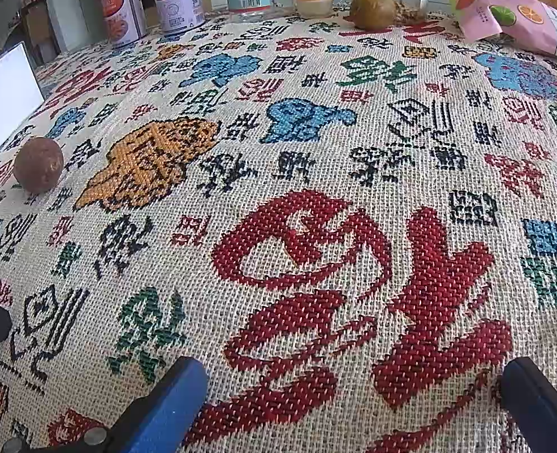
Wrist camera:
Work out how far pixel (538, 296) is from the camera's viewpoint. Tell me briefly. Around 10.6 cm.
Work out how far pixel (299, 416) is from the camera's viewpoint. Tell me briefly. Around 9.8 cm.
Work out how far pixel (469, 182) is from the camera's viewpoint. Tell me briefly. Around 14.9 cm.
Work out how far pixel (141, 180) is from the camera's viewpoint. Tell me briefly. Around 19.6 cm.
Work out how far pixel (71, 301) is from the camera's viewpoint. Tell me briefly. Around 14.6 cm.
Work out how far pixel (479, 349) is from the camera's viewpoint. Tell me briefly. Around 9.9 cm.
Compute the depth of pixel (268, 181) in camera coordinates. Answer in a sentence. It's about 17.4 cm away.
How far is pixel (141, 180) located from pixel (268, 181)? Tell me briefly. ~8.0 cm
